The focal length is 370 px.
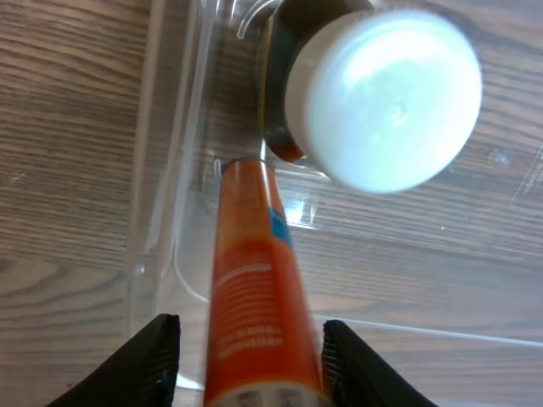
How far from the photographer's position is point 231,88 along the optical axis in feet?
0.539

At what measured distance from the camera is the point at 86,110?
0.160m

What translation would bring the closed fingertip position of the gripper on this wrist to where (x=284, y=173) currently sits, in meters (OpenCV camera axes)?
(0.013, -0.049, 0.089)

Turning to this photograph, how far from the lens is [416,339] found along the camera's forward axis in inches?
9.59

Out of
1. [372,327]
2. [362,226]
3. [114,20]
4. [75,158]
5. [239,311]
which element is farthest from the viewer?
[372,327]

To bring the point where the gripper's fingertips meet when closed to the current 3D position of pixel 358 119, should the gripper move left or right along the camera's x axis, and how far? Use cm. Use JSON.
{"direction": "right", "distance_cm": 2.0}

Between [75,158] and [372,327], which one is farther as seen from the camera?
[372,327]

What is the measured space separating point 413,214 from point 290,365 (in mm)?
153

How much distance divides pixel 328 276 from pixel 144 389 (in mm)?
158

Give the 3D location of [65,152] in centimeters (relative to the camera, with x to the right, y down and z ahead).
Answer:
(-9.7, -2.4, 16.6)

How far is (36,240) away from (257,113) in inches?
5.17

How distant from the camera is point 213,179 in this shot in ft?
0.592

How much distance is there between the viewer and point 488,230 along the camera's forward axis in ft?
0.697

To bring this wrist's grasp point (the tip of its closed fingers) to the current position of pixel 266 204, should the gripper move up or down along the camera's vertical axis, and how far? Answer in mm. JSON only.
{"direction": "up", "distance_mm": 34}

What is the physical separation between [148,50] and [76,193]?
0.078 m

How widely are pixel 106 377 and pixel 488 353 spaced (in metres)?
0.272

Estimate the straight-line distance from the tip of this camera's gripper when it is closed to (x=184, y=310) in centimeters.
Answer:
12.7

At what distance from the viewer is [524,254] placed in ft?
0.731

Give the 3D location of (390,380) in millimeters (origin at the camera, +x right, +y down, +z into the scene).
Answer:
(21, 31, 65)

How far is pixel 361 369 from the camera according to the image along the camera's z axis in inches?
2.62

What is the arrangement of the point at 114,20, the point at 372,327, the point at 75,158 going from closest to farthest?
the point at 114,20, the point at 75,158, the point at 372,327

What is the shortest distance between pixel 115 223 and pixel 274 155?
8.8cm

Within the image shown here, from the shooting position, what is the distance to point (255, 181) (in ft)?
0.463

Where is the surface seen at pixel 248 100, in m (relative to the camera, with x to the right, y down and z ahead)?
(-0.011, -0.047, 0.167)

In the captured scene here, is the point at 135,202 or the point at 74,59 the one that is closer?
the point at 74,59

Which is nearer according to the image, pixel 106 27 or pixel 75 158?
pixel 106 27

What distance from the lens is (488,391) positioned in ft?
0.894
